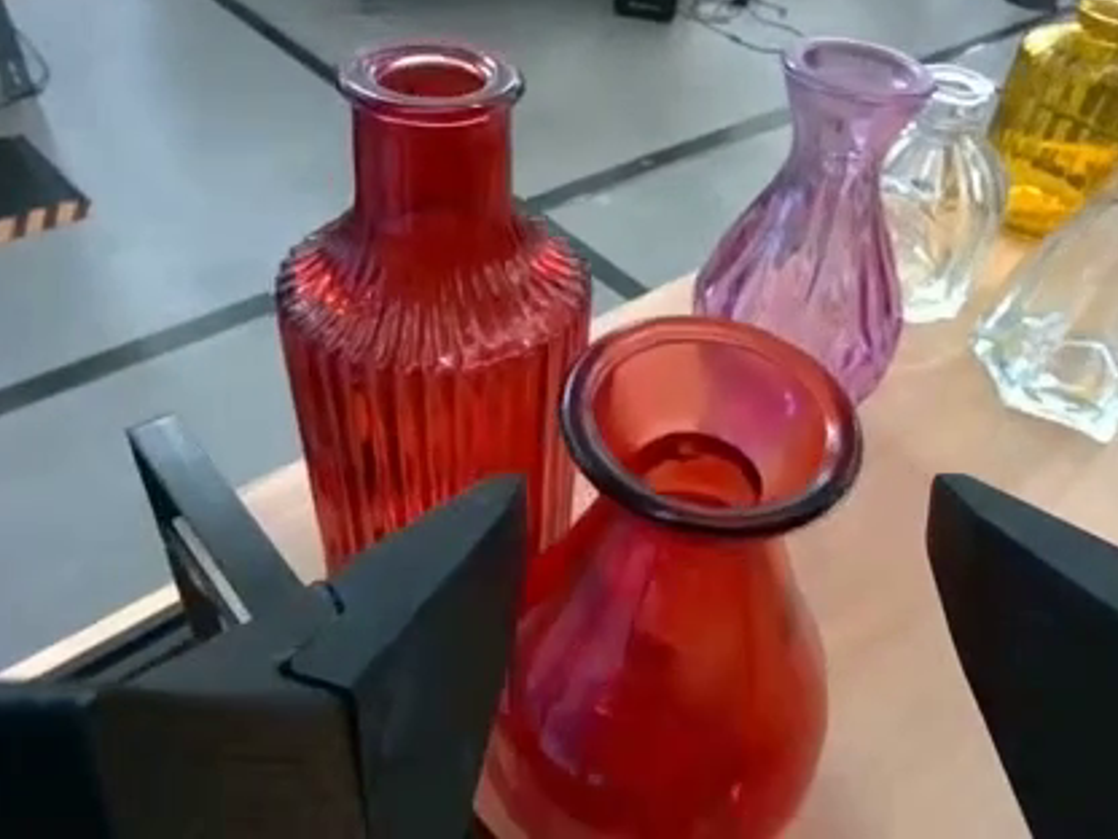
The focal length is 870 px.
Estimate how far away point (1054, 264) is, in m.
0.272
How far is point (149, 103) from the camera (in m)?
2.391
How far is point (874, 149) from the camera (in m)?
0.210
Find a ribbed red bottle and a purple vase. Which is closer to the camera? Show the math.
Ribbed red bottle: pixel (423, 275), depth ≈ 14.9 cm
Purple vase: pixel (818, 235), depth ≈ 22.2 cm
Depths: 14.9 < 22.2
Closer: ribbed red bottle
